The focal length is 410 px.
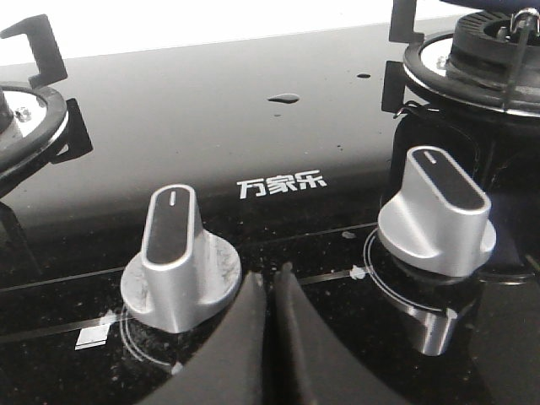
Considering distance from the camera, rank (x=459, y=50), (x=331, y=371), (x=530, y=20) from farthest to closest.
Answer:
(x=459, y=50) → (x=530, y=20) → (x=331, y=371)

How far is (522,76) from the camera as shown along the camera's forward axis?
0.28 m

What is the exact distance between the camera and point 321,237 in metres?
0.19

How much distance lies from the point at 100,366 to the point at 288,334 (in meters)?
0.09

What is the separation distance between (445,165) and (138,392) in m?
0.13

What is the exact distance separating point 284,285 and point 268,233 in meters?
0.10

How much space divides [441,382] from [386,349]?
19mm

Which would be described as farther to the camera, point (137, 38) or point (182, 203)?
point (137, 38)

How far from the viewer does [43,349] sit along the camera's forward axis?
0.489ft

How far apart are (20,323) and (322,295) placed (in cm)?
11.5

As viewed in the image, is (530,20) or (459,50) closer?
(530,20)

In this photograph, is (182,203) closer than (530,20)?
Yes

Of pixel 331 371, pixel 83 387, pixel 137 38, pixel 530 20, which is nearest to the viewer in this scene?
pixel 331 371

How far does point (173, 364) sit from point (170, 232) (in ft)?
0.15

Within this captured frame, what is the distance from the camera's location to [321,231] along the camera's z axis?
19.1 centimetres

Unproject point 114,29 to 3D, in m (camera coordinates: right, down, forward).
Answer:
(-0.183, -0.184, 0.493)

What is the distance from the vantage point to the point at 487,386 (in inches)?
5.14

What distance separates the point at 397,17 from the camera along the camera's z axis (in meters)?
0.36

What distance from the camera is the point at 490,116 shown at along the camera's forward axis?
273mm

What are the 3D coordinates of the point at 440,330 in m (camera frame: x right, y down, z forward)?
(0.060, 0.051, 0.147)

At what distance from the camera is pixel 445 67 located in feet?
1.05

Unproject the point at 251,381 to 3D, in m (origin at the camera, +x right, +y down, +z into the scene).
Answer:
(-0.003, 0.029, 0.062)

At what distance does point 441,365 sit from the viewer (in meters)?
0.14
